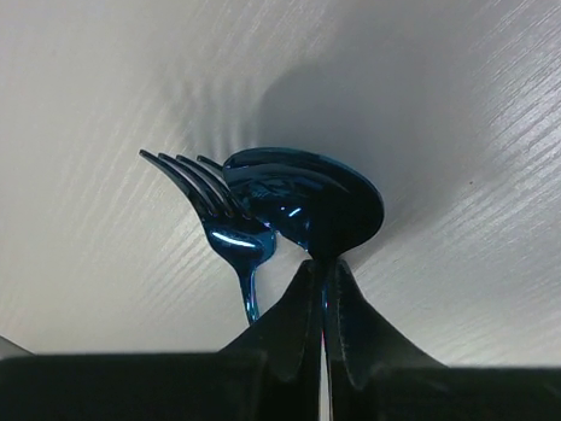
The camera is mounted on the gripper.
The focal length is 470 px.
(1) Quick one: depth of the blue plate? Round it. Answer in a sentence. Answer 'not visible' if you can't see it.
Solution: not visible
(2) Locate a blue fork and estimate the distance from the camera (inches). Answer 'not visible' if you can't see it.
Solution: (x=218, y=217), 6 in
